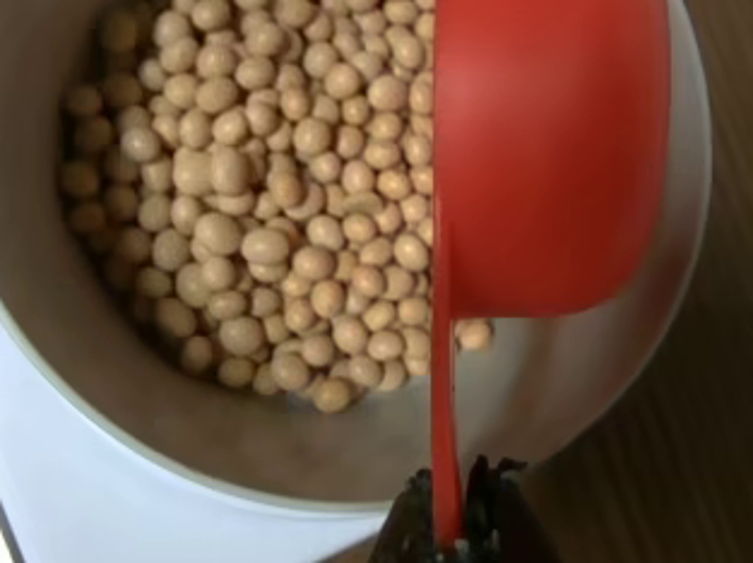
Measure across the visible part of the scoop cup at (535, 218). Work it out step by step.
True size ≈ 2.8 cm
Endpoints: (434, 218), (658, 220)
Apparent size = √((658 − 434)² + (220 − 218)²) = 224 px
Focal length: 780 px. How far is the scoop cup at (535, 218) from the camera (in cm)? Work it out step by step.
Depth = focal length × true size ÷ apparent size = 780 × 2.8 ÷ 224 = 9.8 cm
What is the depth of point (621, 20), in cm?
9.1
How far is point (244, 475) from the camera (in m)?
0.11
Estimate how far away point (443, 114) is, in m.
0.09
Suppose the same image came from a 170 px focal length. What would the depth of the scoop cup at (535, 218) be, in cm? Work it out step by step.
Depth = focal length × true size ÷ apparent size = 170 × 2.8 ÷ 224 = 2.1 cm
